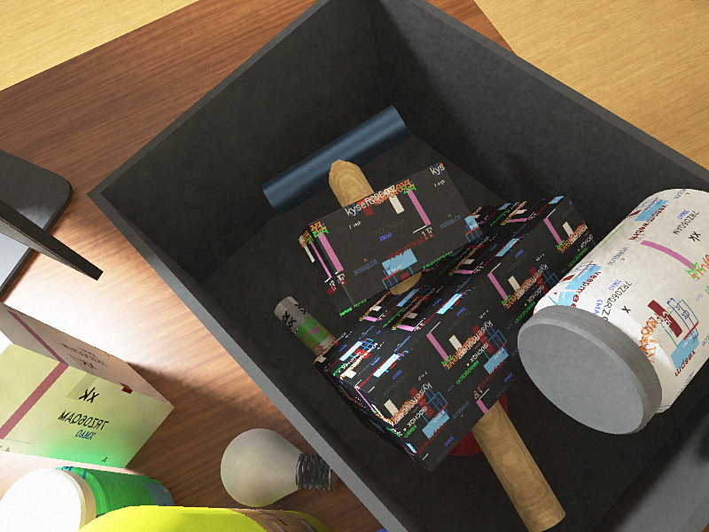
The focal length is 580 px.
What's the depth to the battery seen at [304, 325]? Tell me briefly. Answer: I'd estimate 48.1 cm.
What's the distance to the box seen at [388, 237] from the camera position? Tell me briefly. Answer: The camera is 33.7 cm from the box seen at [388, 237].
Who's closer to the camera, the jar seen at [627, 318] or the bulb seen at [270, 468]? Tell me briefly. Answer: The jar sits closer.
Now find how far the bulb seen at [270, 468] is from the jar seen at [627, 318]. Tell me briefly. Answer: 26.6 cm
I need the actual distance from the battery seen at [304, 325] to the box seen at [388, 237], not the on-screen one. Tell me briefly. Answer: My estimate is 17.0 cm.
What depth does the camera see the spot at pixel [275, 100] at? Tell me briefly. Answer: Maybe 44.8 cm.
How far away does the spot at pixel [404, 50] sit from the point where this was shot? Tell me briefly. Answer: Looks like 46.3 cm.
